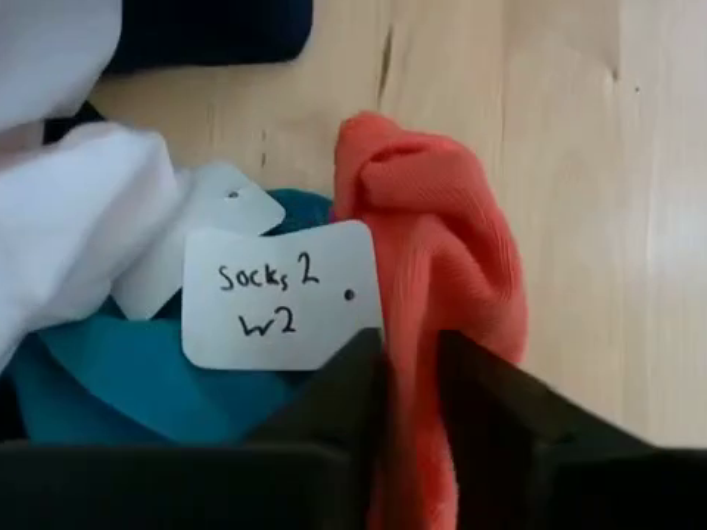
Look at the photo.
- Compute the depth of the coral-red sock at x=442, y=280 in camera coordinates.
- ~0.100 meters
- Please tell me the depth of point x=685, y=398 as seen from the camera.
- ~0.163 meters
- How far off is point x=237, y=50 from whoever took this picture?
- ~0.142 meters
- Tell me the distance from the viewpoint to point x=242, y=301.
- ~0.100 meters
